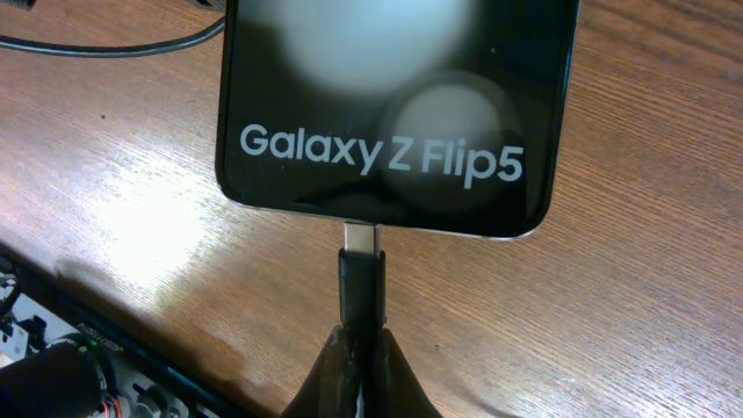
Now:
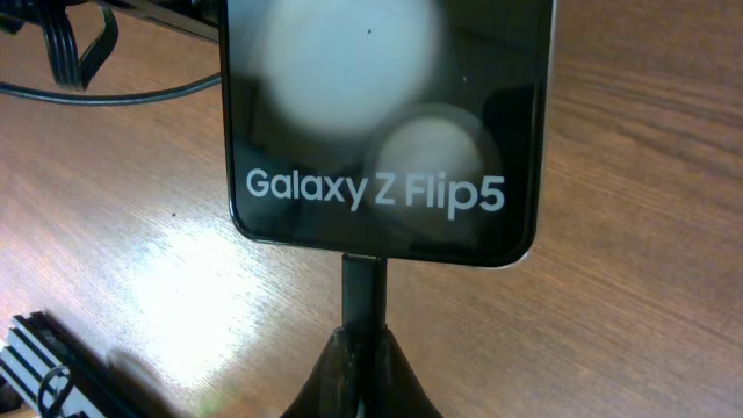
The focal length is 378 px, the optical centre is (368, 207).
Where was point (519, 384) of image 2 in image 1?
[444, 250]
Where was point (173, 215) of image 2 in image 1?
[103, 117]
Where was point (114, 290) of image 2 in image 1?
[51, 201]
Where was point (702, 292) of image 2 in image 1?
[599, 154]
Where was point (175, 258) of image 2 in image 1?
[111, 162]
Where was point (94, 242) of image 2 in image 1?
[20, 152]
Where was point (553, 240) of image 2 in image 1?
hidden
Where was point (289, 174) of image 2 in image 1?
moved
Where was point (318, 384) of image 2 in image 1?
on the gripper
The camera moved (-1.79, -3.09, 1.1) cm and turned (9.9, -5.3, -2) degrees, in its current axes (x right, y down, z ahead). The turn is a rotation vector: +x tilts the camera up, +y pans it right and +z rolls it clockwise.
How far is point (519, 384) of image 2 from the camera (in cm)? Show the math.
In image 1: (444, 250)
Lens distortion: small
Corrected for the turn = (444, 250) rotated by (-9.9, 5.3, 2) degrees = (482, 324)
Disparity in y = 324 - 384 = -60 px
Pixels from centre = 324 - 207 = 117 px
Depth = (focal length * move down - pixels from centre * move ahead) / disparity = (378 * (-3.09) - 117 * 1.1) / (-60) = (-1168.02 - 128.7) / (-60) = -1296.72 / (-60) = 21.6 cm
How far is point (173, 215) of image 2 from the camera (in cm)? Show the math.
In image 1: (103, 117)
Lens distortion: small
Corrected for the turn = (103, 117) rotated by (-9.9, 5.3, 2) degrees = (160, 179)
Disparity in y = 179 - 215 = -36 px
Pixels from centre = 179 - 207 = -28 px
Depth = (focal length * move down - pixels from centre * move ahead) / disparity = (378 * (-3.09) - (-28) * 1.1) / (-36) = (-1168.02 - (-30.8)) / (-36) = -1137.22 / (-36) = 31.6 cm
